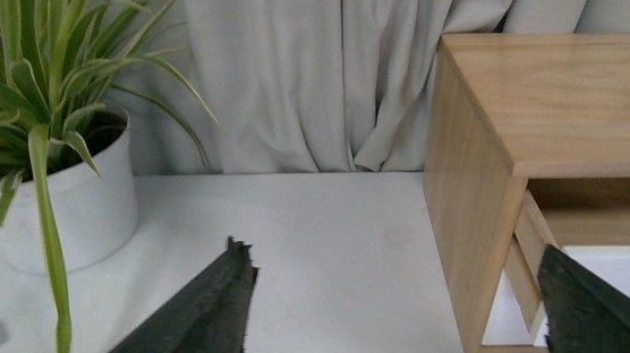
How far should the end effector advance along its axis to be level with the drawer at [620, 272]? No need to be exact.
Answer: I'd say 10cm.
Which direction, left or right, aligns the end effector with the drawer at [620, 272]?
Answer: Should be right.
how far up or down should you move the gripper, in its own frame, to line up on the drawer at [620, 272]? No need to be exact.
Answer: Move the gripper 10cm down.
